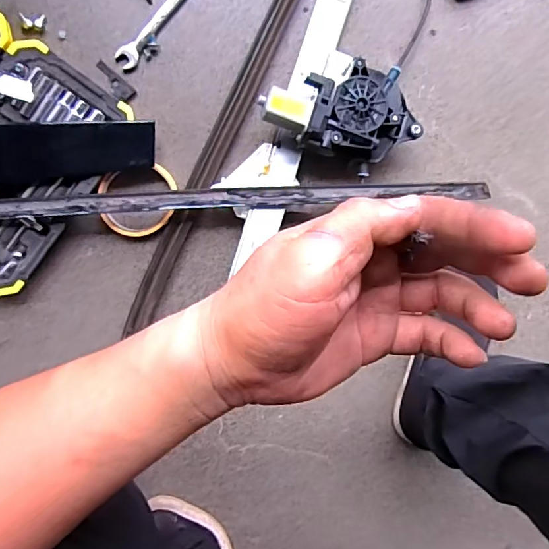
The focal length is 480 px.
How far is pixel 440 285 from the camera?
0.249 m

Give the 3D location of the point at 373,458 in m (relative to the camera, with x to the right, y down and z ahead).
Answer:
(0.135, 0.249, 0.668)

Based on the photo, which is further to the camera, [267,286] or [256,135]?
[256,135]

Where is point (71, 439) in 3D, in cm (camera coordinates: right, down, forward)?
(-9.3, 7.5, 22.6)

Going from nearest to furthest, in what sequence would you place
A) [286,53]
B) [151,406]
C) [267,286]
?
[267,286]
[151,406]
[286,53]

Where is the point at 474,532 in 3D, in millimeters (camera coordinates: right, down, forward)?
(287, 368, 709)

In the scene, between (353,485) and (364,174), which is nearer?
(364,174)

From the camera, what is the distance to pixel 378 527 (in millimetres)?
683

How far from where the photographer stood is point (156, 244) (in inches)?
22.85

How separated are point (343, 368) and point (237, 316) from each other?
7.2 cm

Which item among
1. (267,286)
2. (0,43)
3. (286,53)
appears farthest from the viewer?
(286,53)

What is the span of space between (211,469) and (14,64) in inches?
20.96

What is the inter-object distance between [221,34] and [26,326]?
0.421 m

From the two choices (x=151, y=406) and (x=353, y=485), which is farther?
(x=353, y=485)

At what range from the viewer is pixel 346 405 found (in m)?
0.645

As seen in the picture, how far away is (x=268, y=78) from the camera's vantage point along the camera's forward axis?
0.573m

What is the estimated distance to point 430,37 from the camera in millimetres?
591

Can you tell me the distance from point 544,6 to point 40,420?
73.1 cm

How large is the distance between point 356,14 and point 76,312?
0.507m

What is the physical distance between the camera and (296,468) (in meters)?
0.656

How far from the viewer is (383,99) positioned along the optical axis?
0.538 meters

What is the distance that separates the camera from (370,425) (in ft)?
2.163

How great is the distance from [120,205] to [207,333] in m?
0.360
